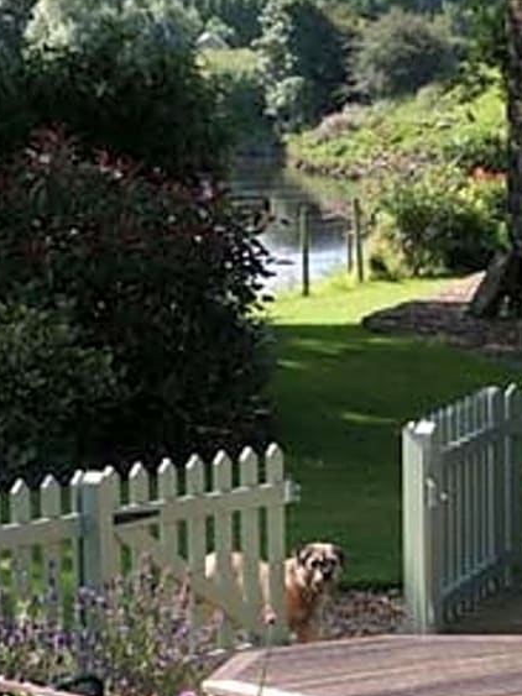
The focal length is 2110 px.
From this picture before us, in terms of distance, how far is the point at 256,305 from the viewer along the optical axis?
1484cm

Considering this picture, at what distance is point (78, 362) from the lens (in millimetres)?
13384

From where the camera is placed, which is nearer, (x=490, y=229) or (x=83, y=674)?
(x=83, y=674)

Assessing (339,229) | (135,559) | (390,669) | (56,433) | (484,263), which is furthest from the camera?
(339,229)

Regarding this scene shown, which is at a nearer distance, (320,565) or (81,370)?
(320,565)

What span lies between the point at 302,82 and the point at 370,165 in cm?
1529

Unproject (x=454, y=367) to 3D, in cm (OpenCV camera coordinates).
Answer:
(170, 17, 1853)

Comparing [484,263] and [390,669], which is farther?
[484,263]

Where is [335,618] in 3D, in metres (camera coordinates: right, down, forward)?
(0.35, 1.26, 9.83)

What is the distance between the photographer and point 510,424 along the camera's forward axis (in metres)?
10.4

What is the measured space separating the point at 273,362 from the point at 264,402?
0.43 m

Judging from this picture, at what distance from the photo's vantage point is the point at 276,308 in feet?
83.9

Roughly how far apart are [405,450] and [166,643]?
76.5 inches

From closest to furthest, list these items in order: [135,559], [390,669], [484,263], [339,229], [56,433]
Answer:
[390,669], [135,559], [56,433], [484,263], [339,229]

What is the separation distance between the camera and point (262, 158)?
60468mm

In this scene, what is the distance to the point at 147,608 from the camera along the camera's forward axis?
7775mm

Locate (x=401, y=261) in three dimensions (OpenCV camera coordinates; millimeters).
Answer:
(1923, -1185, 28852)

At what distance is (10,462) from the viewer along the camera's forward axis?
13.1 metres

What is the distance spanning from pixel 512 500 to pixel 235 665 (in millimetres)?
4463

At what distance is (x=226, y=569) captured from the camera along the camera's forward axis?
340 inches

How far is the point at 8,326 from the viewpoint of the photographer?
44.2 feet

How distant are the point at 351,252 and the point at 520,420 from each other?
2037 cm

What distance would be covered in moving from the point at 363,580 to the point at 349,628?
940mm
